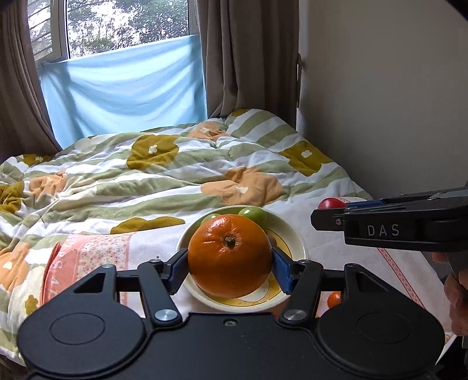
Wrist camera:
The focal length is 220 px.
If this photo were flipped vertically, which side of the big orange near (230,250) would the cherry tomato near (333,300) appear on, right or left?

right

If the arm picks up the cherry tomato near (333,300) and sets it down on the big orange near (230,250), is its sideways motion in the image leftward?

yes

